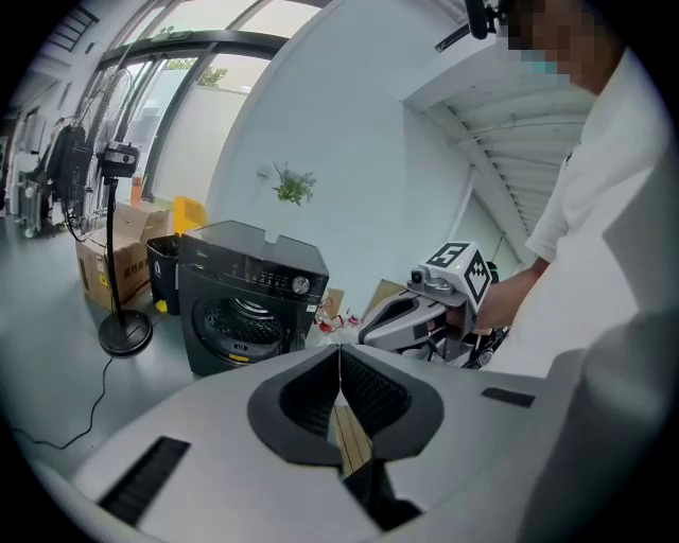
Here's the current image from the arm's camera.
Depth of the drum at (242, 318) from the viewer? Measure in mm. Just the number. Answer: 878
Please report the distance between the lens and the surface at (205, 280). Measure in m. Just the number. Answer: 0.493
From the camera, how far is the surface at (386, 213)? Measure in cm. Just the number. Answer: 134.5
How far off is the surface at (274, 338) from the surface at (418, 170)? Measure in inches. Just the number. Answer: 70.0
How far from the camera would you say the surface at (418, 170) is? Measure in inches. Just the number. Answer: 49.8
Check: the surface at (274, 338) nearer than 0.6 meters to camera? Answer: no
